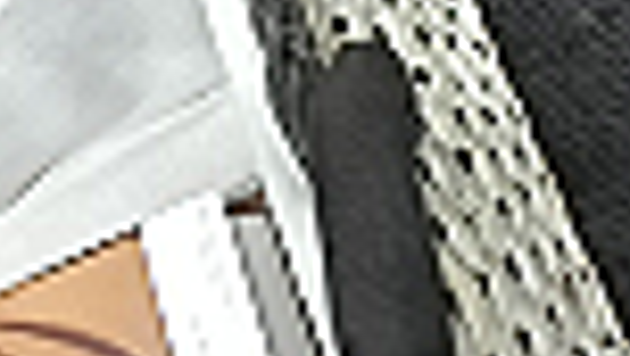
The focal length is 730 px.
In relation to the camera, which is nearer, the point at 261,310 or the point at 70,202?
the point at 261,310

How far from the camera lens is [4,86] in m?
0.240

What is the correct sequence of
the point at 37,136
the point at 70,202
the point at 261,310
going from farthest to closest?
the point at 70,202, the point at 37,136, the point at 261,310

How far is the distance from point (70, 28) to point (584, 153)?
0.190m

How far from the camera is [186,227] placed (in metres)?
0.233

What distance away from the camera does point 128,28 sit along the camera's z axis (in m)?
0.229

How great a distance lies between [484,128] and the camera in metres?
0.234

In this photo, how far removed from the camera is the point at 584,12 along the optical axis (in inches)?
10.83

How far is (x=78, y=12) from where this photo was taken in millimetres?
207

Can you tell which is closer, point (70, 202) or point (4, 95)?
point (4, 95)

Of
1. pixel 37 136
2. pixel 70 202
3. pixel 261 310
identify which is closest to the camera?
pixel 261 310

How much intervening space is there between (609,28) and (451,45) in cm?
7.1

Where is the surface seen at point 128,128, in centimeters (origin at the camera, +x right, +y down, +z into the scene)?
(-8.7, -2.3, 33.0)

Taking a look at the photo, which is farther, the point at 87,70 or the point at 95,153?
the point at 95,153

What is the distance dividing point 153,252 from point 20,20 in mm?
86

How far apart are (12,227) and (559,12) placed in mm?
298

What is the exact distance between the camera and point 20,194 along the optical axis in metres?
0.373

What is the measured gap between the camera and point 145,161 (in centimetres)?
34.7

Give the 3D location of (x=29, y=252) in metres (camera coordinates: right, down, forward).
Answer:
(-0.155, 0.040, 0.388)

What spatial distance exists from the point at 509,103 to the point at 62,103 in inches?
6.62

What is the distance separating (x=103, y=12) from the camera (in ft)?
0.697

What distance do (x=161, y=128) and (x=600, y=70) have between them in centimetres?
19.0

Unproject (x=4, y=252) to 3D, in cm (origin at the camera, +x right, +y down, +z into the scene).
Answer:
(-17.3, 4.1, 39.7)
